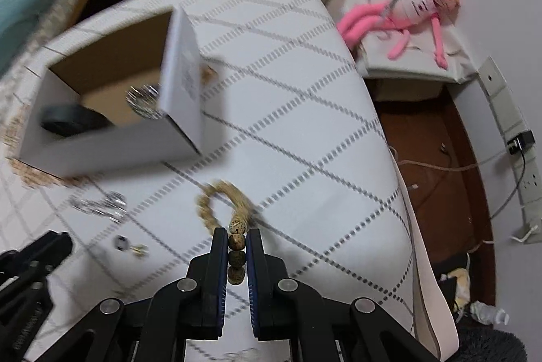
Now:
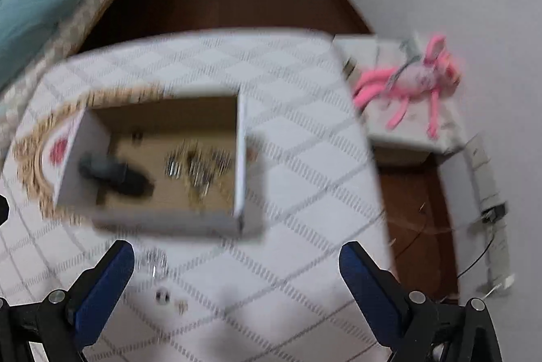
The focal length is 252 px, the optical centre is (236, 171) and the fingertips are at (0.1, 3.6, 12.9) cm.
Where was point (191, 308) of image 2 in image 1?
[152, 253]
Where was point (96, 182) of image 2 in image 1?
[62, 135]
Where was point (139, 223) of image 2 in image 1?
[94, 163]
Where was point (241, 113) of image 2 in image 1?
[176, 22]
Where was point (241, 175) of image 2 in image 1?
[170, 75]
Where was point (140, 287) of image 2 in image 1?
[101, 236]
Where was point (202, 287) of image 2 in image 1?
[163, 225]
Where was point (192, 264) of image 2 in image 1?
[151, 200]
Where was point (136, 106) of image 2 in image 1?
[85, 51]
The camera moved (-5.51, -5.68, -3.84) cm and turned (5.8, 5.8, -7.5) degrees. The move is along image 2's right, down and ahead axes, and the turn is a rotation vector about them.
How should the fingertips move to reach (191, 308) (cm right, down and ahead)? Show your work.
Same point in image 1: (152, 253)
Lens distortion: large, but it mostly cancels out here
Corrected for the turn = (152, 253) rotated by (-5.8, -5.8, 7.5) degrees = (106, 272)
Parallax in x = 106 - 191 = -85 px
Pixels from centre = 106 - 236 = -130 px
Depth = (focal length * move right - pixels from centre * move ahead) / parallax = (252 * (-5.51) - (-130) * (-3.84)) / (-85) = (-1388.52 - 499.2) / (-85) = -1887.72 / (-85) = 22.2 cm
Right of the camera: about -4.5 cm
Down from the camera: about 13.7 cm
Offset = (right, down, depth) - fingertips = (-4.5, 13.7, 22.2) - (0.1, 3.6, 12.9) = (-4.6, 10.1, 9.3) cm
Between the fingers? no
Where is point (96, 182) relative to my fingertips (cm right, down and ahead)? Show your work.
Same point in image 1: (62, 135)
Lens distortion: too large to triangulate
Depth: about 25.8 cm
Right of the camera: about -16.1 cm
Down from the camera: about 1.2 cm
Offset = (right, down, depth) - fingertips = (-16.1, 1.2, 25.8) - (0.1, 3.6, 12.9) = (-16.2, -2.4, 12.9) cm
Between the fingers? no
